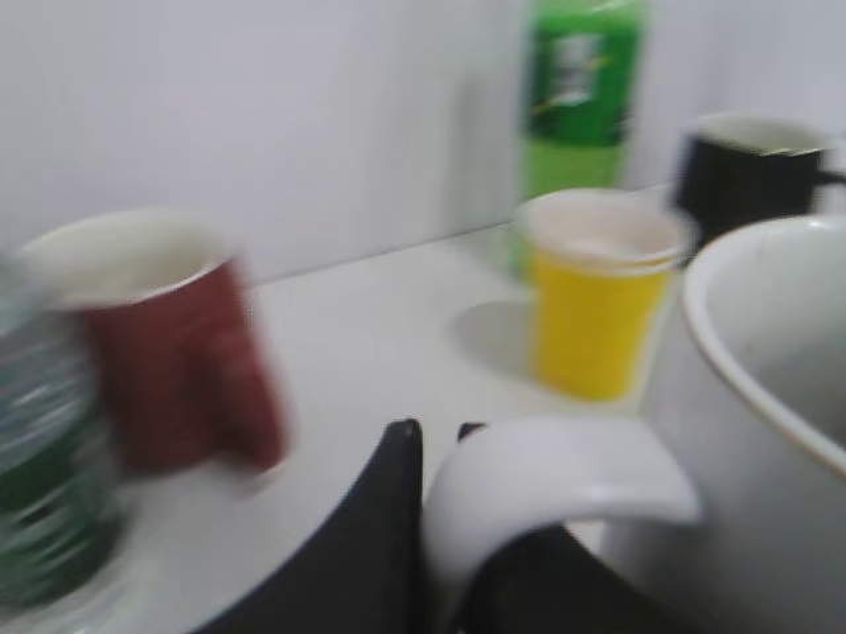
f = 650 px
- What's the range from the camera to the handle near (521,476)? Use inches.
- 3.0 in
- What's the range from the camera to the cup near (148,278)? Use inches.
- 11.2 in
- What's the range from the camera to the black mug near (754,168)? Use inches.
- 15.2 in
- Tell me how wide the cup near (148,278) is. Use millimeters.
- 57 mm
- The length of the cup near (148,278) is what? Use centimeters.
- 11.3 cm
